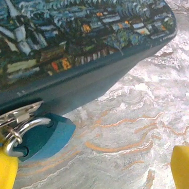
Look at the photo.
### Tell me the sideways offset of the painted box at x=52, y=34 relative to the end effector. Measure in inches.
left: 0.5 inches

### Would you say the padlock at x=45, y=136 is left or right of the gripper?
a) left
b) right
a

### In the gripper frame, how far must I translate up or down so I'm aligned with the padlock at x=45, y=136 (inches)?
up: 0.5 inches

